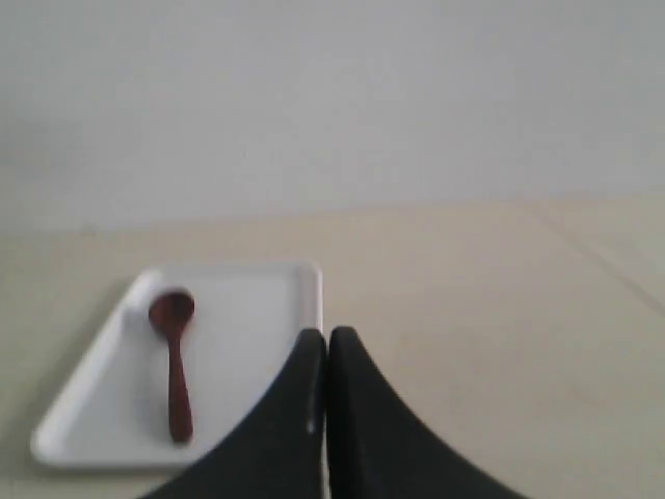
Is the distance from the camera to the dark reddish-brown wooden spoon at pixel x=176, y=381 greater than the distance to the white plastic tray at pixel x=255, y=312? -> No.
How far from the white plastic tray at pixel x=255, y=312 is the surface at x=611, y=231? Reply in plain English. -> Straight line: 45.2 cm.
Measure the dark reddish-brown wooden spoon at pixel x=176, y=381 to the surface at x=507, y=77, straight line. Reply in plain English. -> I'd say 51.6 cm.
